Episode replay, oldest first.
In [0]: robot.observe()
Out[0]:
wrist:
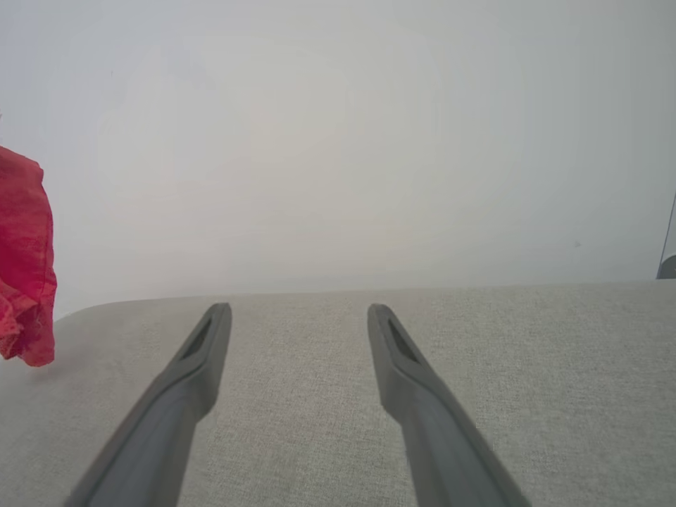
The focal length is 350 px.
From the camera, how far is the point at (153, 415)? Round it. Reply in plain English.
About 0.07 m.
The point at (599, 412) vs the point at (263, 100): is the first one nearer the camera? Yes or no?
yes
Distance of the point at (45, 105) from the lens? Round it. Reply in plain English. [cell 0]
Looks like 0.55 m.
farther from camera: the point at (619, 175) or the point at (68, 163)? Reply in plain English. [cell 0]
Probably the point at (68, 163).
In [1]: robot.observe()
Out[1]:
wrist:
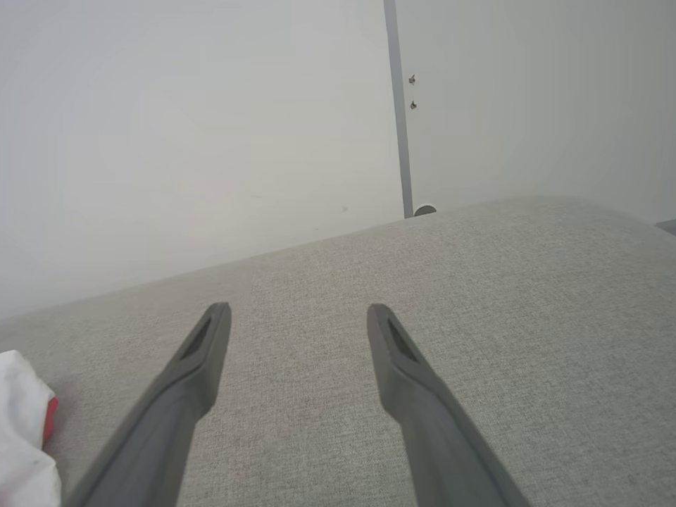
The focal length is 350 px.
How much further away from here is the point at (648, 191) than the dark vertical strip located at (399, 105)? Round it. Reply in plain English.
I'd say 0.15 m.
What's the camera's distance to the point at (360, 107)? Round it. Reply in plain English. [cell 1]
About 0.53 m from the camera.
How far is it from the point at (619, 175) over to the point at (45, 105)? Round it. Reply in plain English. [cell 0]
That's roughly 0.90 m.
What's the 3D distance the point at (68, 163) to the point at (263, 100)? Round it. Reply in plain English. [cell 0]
roughly 0.42 m
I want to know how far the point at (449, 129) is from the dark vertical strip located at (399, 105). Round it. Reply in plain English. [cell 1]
roughly 0.10 m
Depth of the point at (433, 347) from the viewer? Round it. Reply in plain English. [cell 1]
Roughly 0.23 m.
